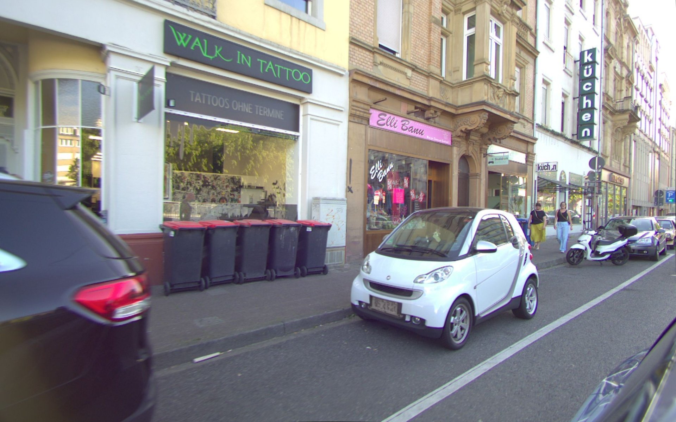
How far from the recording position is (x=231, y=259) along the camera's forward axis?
19.1ft

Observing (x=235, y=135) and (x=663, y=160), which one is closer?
(x=235, y=135)

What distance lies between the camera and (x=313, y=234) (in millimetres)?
6776

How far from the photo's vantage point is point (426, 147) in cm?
1034

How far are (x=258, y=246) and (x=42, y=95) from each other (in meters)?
4.46

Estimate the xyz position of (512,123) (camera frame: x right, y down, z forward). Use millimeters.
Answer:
(7315, -3280, 14294)

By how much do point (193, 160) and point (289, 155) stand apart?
9110 millimetres

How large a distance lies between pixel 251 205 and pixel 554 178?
551 inches

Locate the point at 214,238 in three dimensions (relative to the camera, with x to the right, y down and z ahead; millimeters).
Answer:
(-1912, 483, 5609)

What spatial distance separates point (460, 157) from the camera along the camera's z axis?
38.6 feet

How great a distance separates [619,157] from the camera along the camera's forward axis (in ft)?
87.7

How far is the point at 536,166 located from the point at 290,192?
41.9 ft

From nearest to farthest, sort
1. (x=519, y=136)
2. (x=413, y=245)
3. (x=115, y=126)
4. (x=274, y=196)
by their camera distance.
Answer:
(x=413, y=245) → (x=115, y=126) → (x=274, y=196) → (x=519, y=136)

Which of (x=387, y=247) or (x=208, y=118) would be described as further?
(x=208, y=118)

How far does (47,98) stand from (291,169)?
514cm

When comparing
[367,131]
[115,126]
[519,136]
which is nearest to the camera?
[115,126]

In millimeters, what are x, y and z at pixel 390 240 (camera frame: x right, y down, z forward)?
(808, 453, 4968)

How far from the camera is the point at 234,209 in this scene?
1005cm

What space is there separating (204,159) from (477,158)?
1077cm

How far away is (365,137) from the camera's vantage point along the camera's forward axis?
8705 mm

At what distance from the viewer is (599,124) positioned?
74.9 ft

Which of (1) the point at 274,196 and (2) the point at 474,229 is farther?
(1) the point at 274,196

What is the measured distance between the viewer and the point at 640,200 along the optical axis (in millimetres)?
32455
